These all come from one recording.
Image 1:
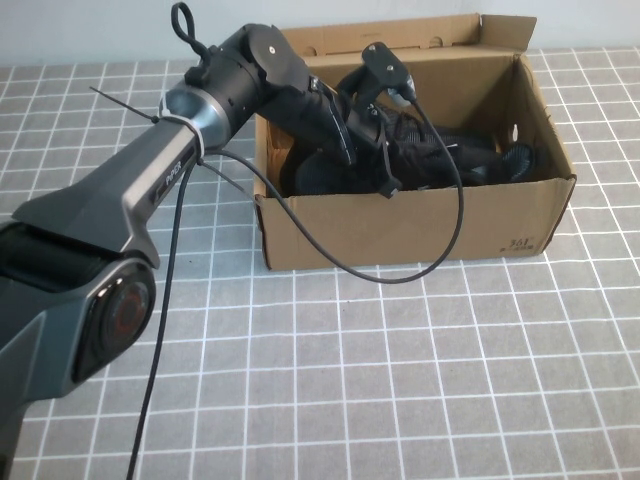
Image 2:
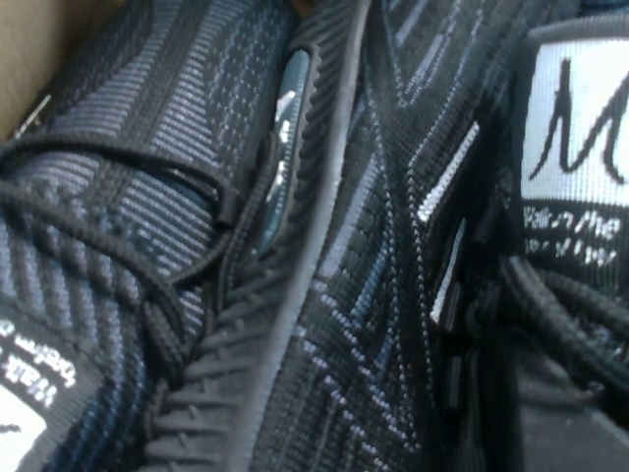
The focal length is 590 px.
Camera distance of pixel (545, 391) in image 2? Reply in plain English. Roughly 8.1cm from the viewpoint.
